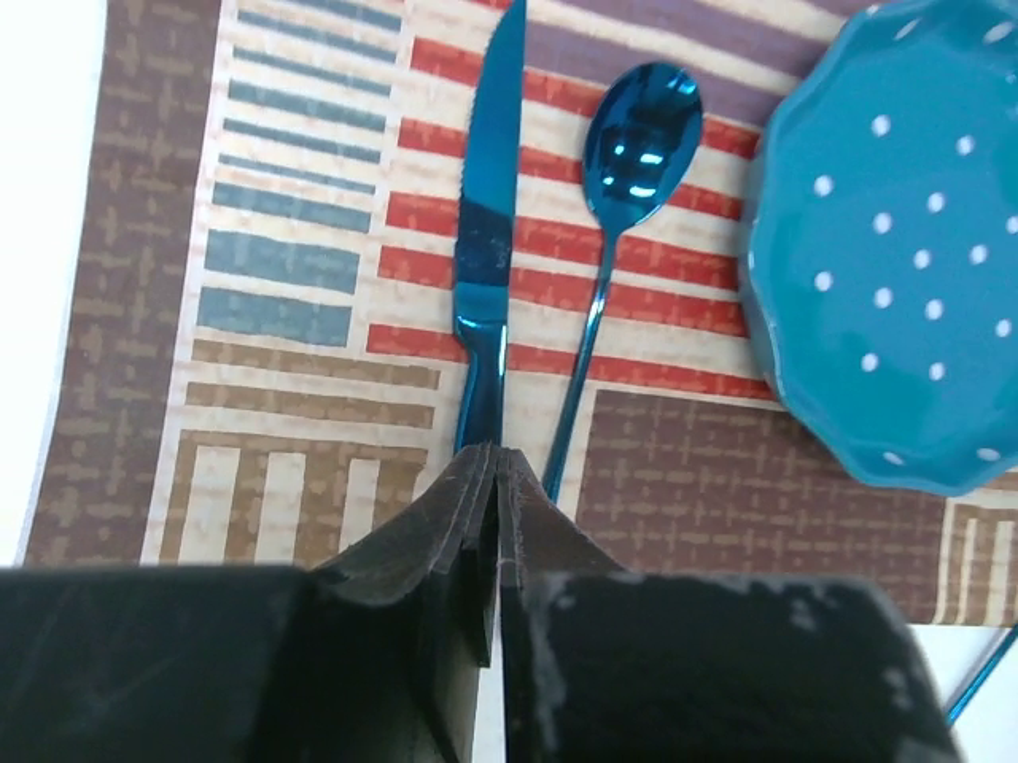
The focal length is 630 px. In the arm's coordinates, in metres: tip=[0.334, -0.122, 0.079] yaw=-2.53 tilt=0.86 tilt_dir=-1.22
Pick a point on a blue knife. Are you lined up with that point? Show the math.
Blue knife: pixel (482, 258)
Spot straight below the gripper: (448, 420)
Error right in the picture ≈ 0.011 m
Error up in the picture ≈ 0.056 m
Picture right, in the arm's axes = (cos(yaw), sin(yaw)) = (cos(-2.53), sin(-2.53)) = (-0.819, -0.574)
Picture up, in the arm's axes = (-sin(yaw), cos(yaw)) = (0.574, -0.819)
Move = error right × picture right + error up × picture up = 0.011 × (-0.819, -0.574) + 0.056 × (0.574, -0.819) = (0.023, -0.052) m
Target = tip + move = (0.334, -0.122) + (0.023, -0.052) = (0.357, -0.174) m
Distance to move = √(0.023² + (-0.052)²) = 0.057 m
Lined up (within 0.02 m)? 0.057 ≥ 0.02, so no
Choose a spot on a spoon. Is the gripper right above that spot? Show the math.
Spoon: pixel (644, 131)
Spot straight below the gripper: (448, 420)
Error right in the picture ≈ 0.061 m
Error up in the picture ≈ 0.097 m
Picture right, in the arm's axes = (cos(yaw), sin(yaw)) = (cos(-2.53), sin(-2.53)) = (-0.819, -0.574)
Picture up, in the arm's axes = (-sin(yaw), cos(yaw)) = (0.574, -0.819)
Move = error right × picture right + error up × picture up = 0.061 × (-0.819, -0.574) + 0.097 × (0.574, -0.819) = (0.006, -0.114) m
Target = tip + move = (0.334, -0.122) + (0.006, -0.114) = (0.340, -0.236) m
Distance to move = √(0.006² + (-0.114)²) = 0.114 m
Lined up (within 0.02 m)? 0.114 ≥ 0.02, so no
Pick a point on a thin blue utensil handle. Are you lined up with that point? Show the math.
Thin blue utensil handle: pixel (567, 420)
Spot straight below the gripper: (448, 420)
Error right in the picture ≈ 0.042 m
Error up in the picture ≈ 0.000 m
Picture right, in the arm's axes = (cos(yaw), sin(yaw)) = (cos(-2.53), sin(-2.53)) = (-0.819, -0.574)
Picture up, in the arm's axes = (-sin(yaw), cos(yaw)) = (0.574, -0.819)
Move = error right × picture right + error up × picture up = 0.042 × (-0.819, -0.574) + 0.000 × (0.574, -0.819) = (-0.034, -0.024) m
Target = tip + move = (0.334, -0.122) + (-0.034, -0.024) = (0.300, -0.146) m
Distance to move = √((-0.034)² + (-0.024)²) = 0.042 m
Lined up (within 0.02 m)? 0.042 ≥ 0.02, so no
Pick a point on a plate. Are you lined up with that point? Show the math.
Plate: pixel (878, 263)
Spot straight below the gripper: (448, 420)
Error right in the picture ≈ 0.174 m
Error up in the picture ≈ 0.060 m
Picture right, in the arm's axes = (cos(yaw), sin(yaw)) = (cos(-2.53), sin(-2.53)) = (-0.819, -0.574)
Picture up, in the arm's axes = (-sin(yaw), cos(yaw)) = (0.574, -0.819)
Move = error right × picture right + error up × picture up = 0.174 × (-0.819, -0.574) + 0.060 × (0.574, -0.819) = (-0.108, -0.149) m
Target = tip + move = (0.334, -0.122) + (-0.108, -0.149) = (0.226, -0.271) m
Distance to move = √((-0.108)² + (-0.149)²) = 0.184 m
Lined up (within 0.02 m)? 0.184 ≥ 0.02, so no
